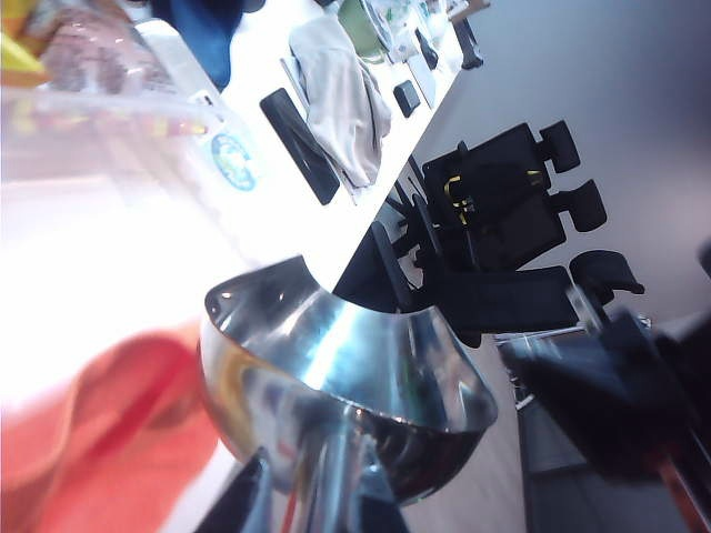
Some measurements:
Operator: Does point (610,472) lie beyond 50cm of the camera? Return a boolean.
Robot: False
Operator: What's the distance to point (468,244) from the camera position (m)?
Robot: I'd estimate 2.089m.
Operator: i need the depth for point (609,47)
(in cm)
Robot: 286.2cm from the camera.
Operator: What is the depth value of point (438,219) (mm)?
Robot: About 2733mm.
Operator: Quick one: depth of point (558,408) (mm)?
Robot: About 256mm.
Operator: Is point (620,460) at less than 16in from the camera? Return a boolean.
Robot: True
